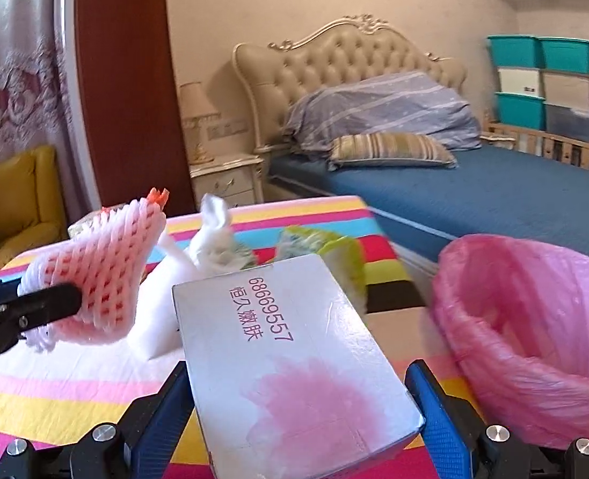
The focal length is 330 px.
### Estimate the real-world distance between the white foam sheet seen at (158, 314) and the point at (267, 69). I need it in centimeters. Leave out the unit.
202.0

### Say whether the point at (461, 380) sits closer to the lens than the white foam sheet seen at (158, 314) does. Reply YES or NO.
YES

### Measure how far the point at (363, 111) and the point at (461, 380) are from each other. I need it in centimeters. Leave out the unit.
177.6

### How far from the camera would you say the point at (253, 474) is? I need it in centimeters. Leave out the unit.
7.3

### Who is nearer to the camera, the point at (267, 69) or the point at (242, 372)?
point at (242, 372)

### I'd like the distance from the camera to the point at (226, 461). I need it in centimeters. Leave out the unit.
7.6

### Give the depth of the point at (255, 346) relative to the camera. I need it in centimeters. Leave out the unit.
10.7

